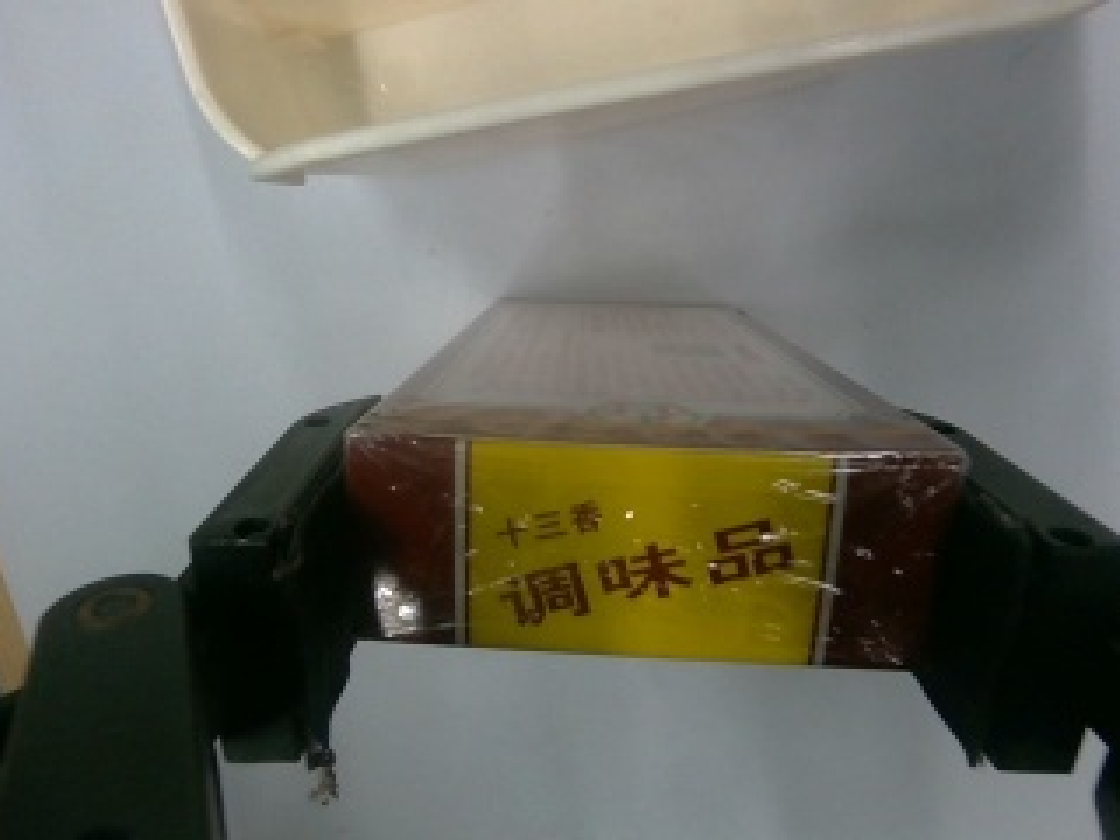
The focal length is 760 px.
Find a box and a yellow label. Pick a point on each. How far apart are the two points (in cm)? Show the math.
Box: at (638, 491), depth ≈ 7.2 cm
Yellow label: at (642, 551), depth ≈ 7.4 cm
Difference across the image ≈ 0.6 cm
Depth difference = 7.4 - 7.2 = 0.2 cm
Straight-line distance = √(difference across the image² + depth difference²) = √(0.6² + 0.2²) = 0.6 cm
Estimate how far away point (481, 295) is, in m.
0.193
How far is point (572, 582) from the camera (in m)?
0.075
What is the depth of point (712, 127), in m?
0.180
